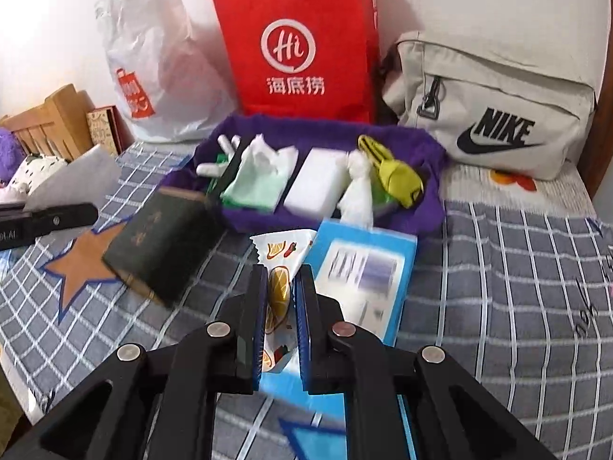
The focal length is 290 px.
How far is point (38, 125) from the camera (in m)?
0.95
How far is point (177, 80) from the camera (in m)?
0.43
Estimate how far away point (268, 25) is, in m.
0.37
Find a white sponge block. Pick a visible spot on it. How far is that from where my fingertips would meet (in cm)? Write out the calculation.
Where the fingertips would meet: at (283, 279), depth ≈ 12.9 cm
White sponge block: at (321, 183), depth ≈ 31.7 cm
Ahead = object depth − fingertip depth = 31.7 − 12.9 = 18.8 cm
Right of the fingertips ≈ 4.3 cm
Down from the fingertips ≈ -5.4 cm
Distance = √(ahead² + right² + down²) = √(18.8² + 4.3² + (-5.4)²) = 20.0 cm
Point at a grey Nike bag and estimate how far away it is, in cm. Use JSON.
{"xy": [499, 107], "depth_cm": 29.3}
